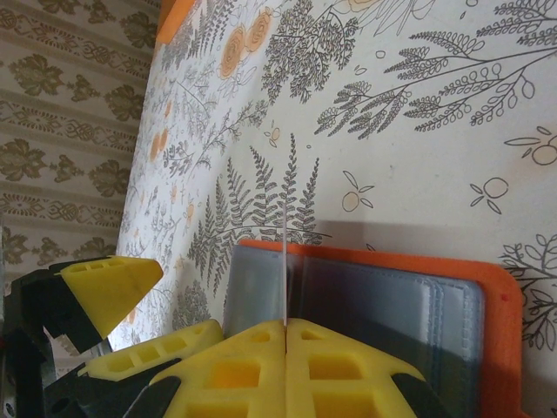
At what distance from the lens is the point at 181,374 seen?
0.064 m

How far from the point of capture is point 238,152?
0.734 ft

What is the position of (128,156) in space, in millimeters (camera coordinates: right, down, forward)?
(-282, -97, 624)

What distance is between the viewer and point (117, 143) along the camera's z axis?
61.5 cm

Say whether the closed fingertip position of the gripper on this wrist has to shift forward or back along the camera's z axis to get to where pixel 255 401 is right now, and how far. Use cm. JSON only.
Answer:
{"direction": "back", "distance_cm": 3.6}

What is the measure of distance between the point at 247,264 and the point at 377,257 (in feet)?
0.226

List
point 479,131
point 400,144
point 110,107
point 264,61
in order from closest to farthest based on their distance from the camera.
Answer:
point 479,131
point 400,144
point 264,61
point 110,107

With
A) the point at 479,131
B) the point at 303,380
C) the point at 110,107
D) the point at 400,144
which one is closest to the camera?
the point at 303,380

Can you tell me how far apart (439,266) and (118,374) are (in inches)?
4.96

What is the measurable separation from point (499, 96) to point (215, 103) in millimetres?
222

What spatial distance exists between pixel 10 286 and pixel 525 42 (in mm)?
671

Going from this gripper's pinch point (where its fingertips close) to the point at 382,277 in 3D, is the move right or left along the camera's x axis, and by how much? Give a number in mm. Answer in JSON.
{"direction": "right", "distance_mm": 28}

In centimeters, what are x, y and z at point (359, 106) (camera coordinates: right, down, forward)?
(3.1, -4.1, 13.6)

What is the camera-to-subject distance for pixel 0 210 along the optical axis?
52.2 centimetres

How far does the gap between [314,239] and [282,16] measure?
0.467 ft

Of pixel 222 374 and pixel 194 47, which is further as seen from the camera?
pixel 194 47

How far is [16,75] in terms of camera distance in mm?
529

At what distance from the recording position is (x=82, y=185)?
23.00 inches

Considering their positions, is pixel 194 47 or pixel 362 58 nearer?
pixel 362 58

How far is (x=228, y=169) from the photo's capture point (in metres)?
0.231

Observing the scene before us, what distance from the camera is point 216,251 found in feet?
0.741

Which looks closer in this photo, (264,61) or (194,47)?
(264,61)

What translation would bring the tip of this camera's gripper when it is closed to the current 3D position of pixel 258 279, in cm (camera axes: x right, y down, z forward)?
(-1.1, -0.5, 5.4)

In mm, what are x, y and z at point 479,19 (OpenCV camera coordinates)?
(59, -56, 100)

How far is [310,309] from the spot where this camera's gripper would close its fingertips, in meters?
0.031

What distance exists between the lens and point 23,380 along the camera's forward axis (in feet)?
0.534
